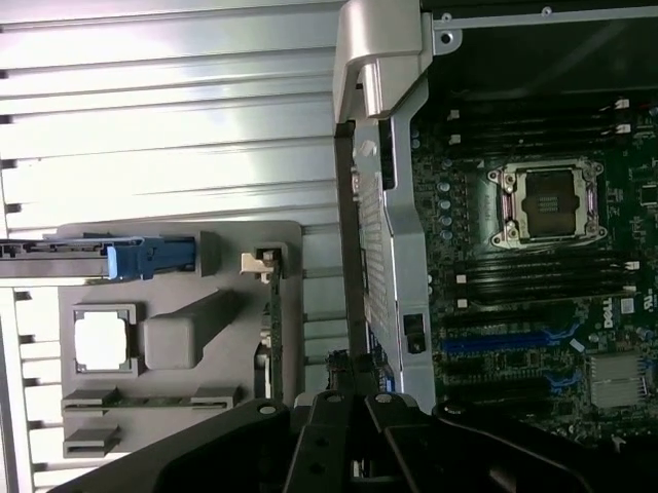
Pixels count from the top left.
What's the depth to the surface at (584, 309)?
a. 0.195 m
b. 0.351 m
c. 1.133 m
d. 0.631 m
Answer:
b. 0.351 m
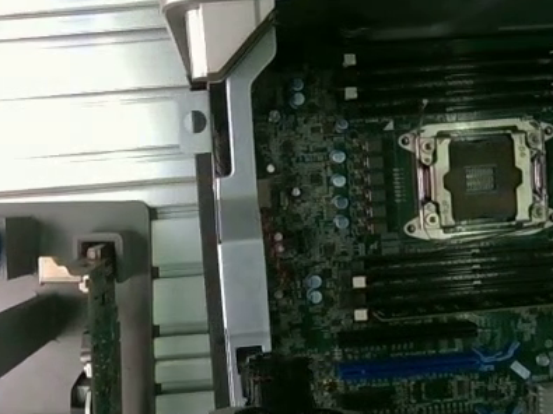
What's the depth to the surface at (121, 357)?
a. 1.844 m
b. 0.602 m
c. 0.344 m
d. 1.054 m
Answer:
c. 0.344 m
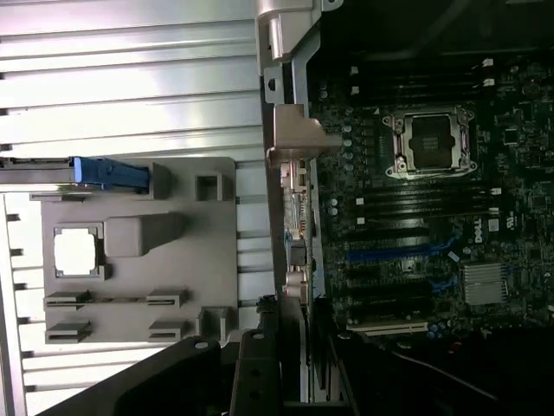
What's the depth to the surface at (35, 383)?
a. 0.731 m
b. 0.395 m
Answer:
b. 0.395 m
